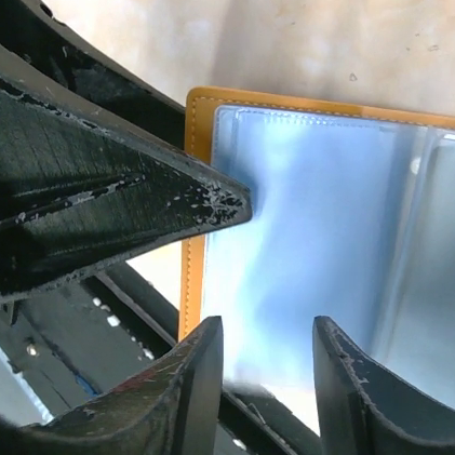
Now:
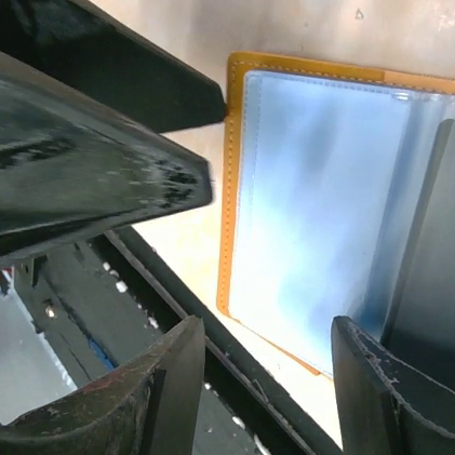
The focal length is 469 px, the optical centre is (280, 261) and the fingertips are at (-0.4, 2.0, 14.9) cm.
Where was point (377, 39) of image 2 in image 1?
[368, 97]
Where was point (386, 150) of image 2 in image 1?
[376, 174]
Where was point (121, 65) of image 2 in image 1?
[150, 120]
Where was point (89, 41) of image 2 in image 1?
[123, 103]
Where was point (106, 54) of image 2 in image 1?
[138, 113]
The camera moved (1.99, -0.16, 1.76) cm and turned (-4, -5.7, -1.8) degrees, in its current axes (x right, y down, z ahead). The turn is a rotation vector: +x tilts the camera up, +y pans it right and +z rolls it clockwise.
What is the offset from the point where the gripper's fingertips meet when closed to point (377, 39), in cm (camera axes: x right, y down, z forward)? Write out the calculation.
In image 1: (368, 97)
Lens distortion: small
Without the rotation = (368, 97) rotated by (4, 5.7, 1.8) degrees = (427, 58)
Parallax in x = 427 - 377 = 50 px
Pixels from centre = 427 - 280 = 147 px
Depth = (focal length · move right - pixels from centre · move ahead) / parallax = (469 · 1.99 - 147 · 1.76) / 50 = (933.31 - 258.72) / 50 = 674.59 / 50 = 13.5 cm
Right of the camera = (x - centre x) · depth / focal length = (377 - 280) · 13.5 / 469 = 2.8 cm
Down from the camera = (y - centre y) · depth / focal length = (39 - 261) · 13.5 / 469 = -6.4 cm
Offset = (right, down, depth) - fingertips = (2.8, -6.4, 13.5) - (-0.4, 2.0, 14.9) = (3.2, -8.4, -1.4) cm
Between the fingers? no
